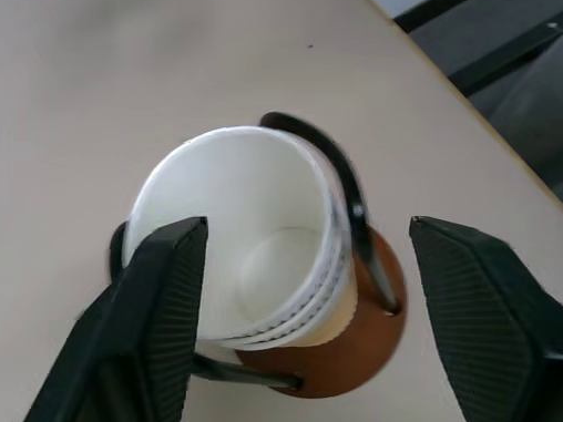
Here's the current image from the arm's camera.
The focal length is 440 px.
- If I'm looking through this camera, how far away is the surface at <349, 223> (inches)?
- 6.2 in
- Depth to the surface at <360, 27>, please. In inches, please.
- 12.1 in
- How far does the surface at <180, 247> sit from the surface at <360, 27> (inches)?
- 10.9 in
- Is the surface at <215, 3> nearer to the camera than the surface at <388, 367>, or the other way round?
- The surface at <388, 367>
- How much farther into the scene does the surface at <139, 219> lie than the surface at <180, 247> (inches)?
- 3.0 in
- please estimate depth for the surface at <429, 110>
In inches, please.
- 10.5 in
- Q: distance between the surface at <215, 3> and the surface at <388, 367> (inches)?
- 12.0 in
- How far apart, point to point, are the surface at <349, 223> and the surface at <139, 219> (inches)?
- 3.0 in
